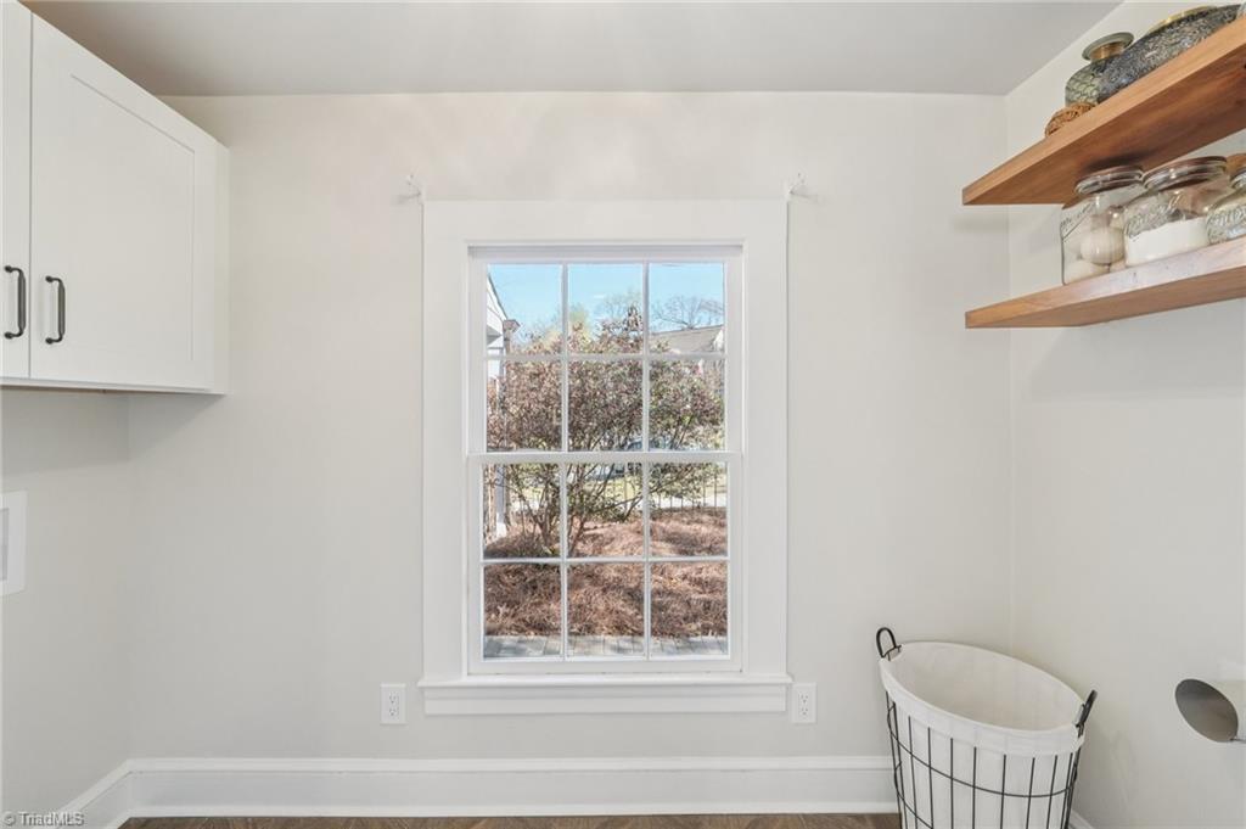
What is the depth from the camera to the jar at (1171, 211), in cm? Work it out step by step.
Edges: (1177, 160), (1177, 255)
Actual size across the line of sight ≈ 16.2 cm
Size in pixels = 255 - 160 = 95 px
Focal length ≈ 520 px
Depth = focal length · actual size / size in pixels = 520 · 16.2 / 95 = 88.7 cm
